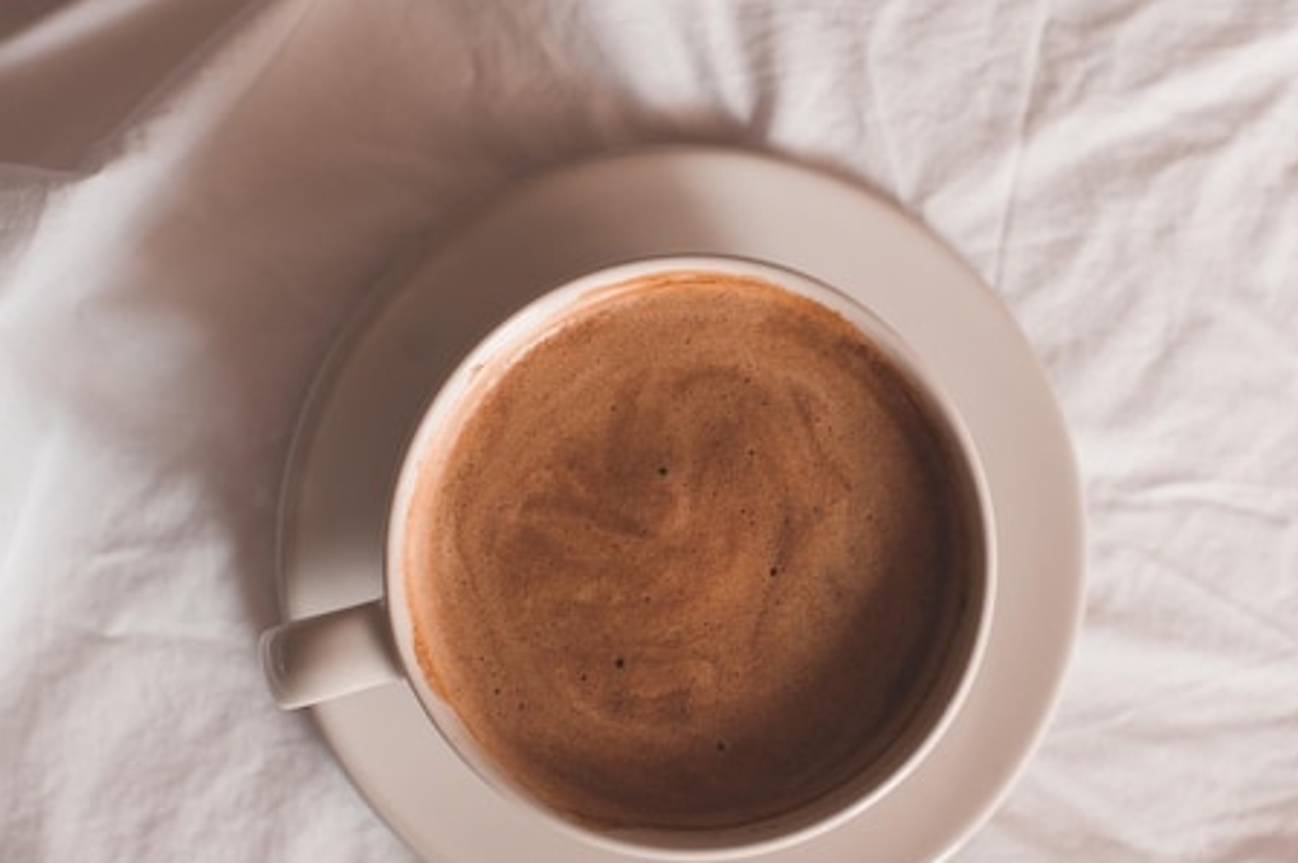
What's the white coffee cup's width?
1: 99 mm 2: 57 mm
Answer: 1
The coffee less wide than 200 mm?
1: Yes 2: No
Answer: 1
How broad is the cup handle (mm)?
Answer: 14 mm.
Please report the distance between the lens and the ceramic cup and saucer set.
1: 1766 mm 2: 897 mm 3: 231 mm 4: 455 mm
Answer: 4
